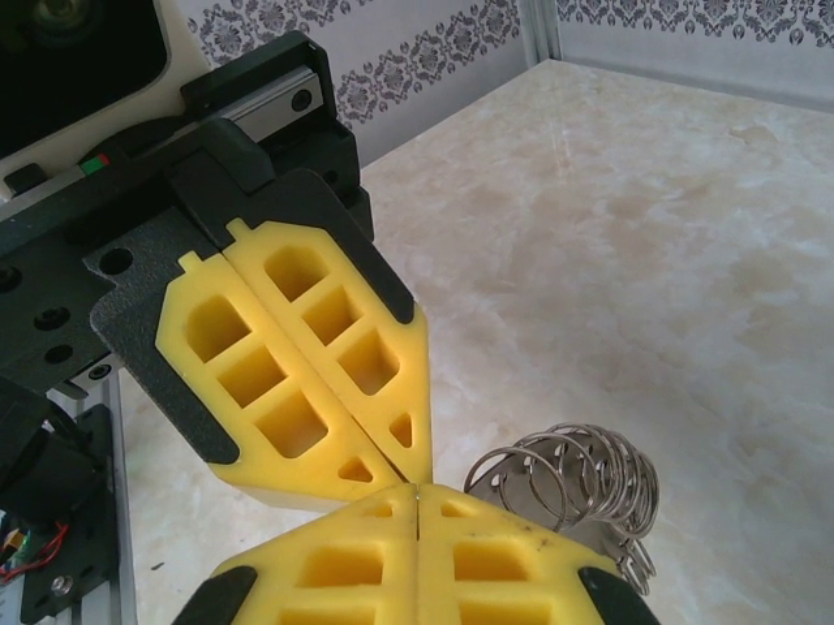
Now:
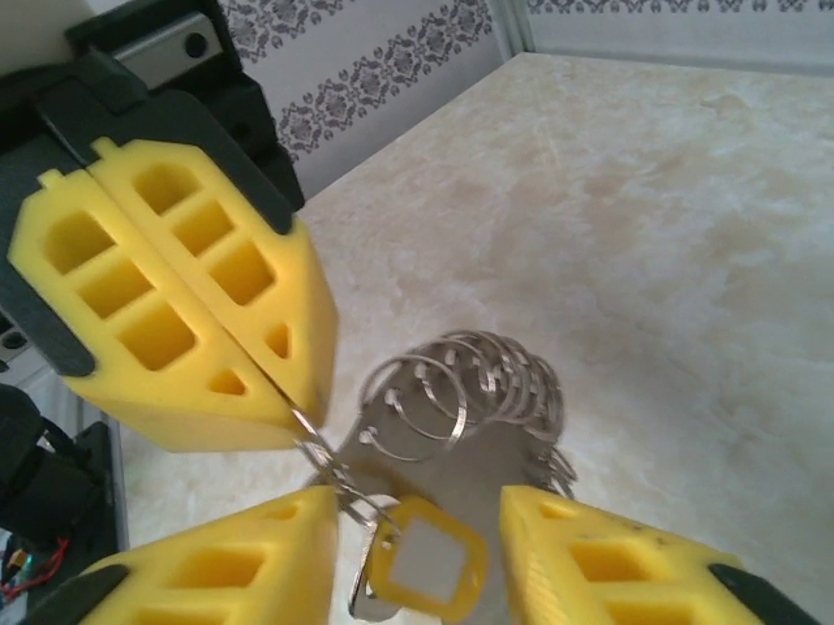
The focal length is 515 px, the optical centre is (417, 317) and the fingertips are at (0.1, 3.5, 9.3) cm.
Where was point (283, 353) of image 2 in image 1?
[406, 442]
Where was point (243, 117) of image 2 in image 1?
[334, 166]
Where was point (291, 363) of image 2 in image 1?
[412, 451]
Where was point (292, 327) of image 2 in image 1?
[413, 416]
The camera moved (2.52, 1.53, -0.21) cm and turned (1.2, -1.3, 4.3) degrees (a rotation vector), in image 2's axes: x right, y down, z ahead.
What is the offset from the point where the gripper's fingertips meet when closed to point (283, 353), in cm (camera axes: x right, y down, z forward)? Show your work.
Match in image 1: (406, 442)
Lens distortion: small
With the camera's turn undone = (406, 442) rotated by (-1.2, 1.3, -4.3) degrees = (428, 454)
Shift in x = 428 - 283 = 145 px
Pixels from centre = 428 - 417 = 11 px
Depth = (focal length × move right - pixels from centre × move ahead) / shift = (515 × 2.52 - 11 × (-0.21)) / 145 = (1297.8 - (-2.31)) / 145 = 1300.11 / 145 = 9.0 cm
Right of the camera = (x - centre x) × depth / focal length = (283 - 417) × 9.0 / 515 = -2.3 cm
Down from the camera = (y - centre y) × depth / focal length = (353 - 317) × 9.0 / 515 = 0.6 cm
From the fingertips = (right, down, depth) - fingertips = (-2.3, 0.6, 9.0) - (0.1, 3.5, 9.3) = (-2.4, -2.9, -0.3) cm
Between the fingers? no
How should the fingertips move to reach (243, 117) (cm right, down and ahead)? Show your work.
Match in image 1: (334, 166)
Lens distortion: small
With the camera's turn undone = (334, 166) rotated by (-1.2, 1.3, -4.3) degrees = (336, 184)
Shift in x = 336 - 243 = 93 px
Pixels from centre = 336 - 417 = -81 px
Depth = (focal length × move right - pixels from centre × move ahead) / shift = (515 × 2.52 - (-81) × (-0.21)) / 93 = (1297.8 - 17.01) / 93 = 1280.79 / 93 = 13.8 cm
Right of the camera = (x - centre x) × depth / focal length = (243 - 417) × 13.8 / 515 = -4.7 cm
Down from the camera = (y - centre y) × depth / focal length = (117 - 317) × 13.8 / 515 = -5.4 cm
From the fingertips = (right, down, depth) - fingertips = (-4.7, -5.4, 13.8) - (0.1, 3.5, 9.3) = (-4.8, -8.9, 4.5) cm
Between the fingers? no
